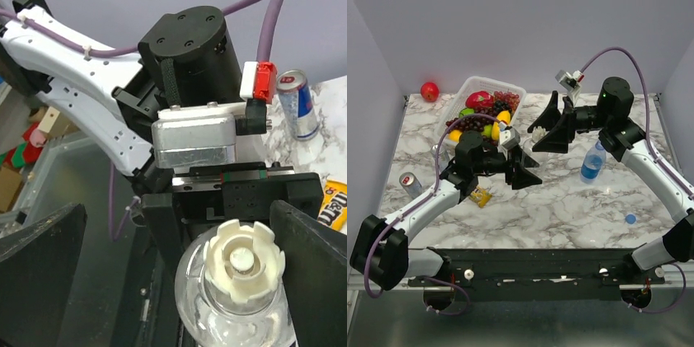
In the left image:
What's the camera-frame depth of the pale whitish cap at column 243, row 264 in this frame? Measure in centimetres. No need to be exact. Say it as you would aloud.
Twelve centimetres.

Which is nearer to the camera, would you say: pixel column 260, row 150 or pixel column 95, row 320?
Pixel column 260, row 150.

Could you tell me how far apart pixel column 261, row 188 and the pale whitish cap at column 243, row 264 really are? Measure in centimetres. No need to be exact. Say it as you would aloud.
Nine centimetres.

